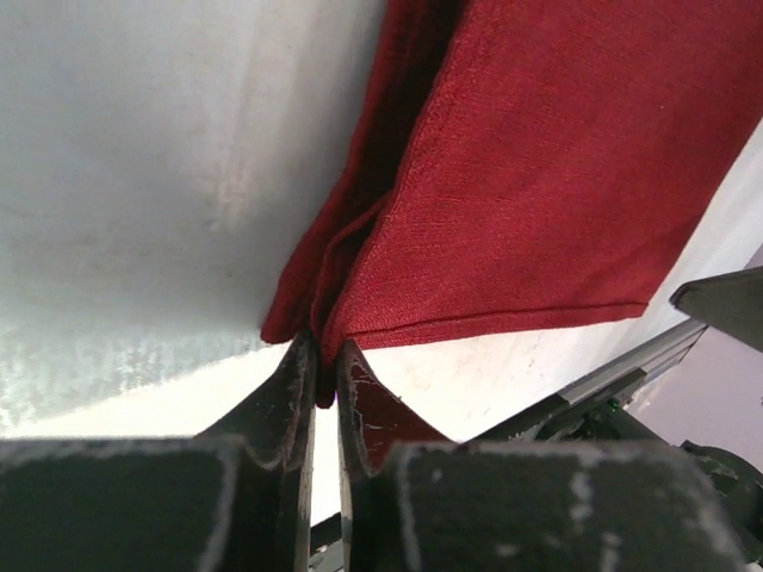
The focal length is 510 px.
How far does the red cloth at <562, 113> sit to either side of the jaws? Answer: Right 73 mm.
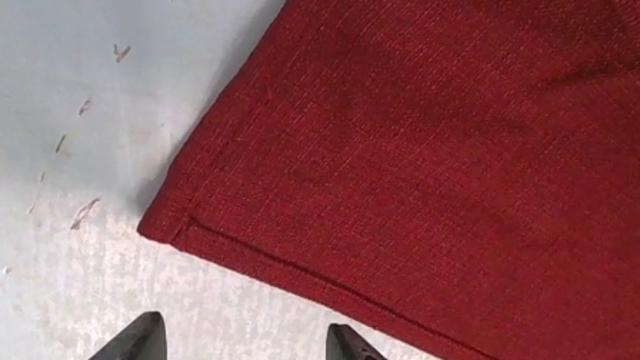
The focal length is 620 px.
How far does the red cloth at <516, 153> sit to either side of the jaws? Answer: Right 78 mm.
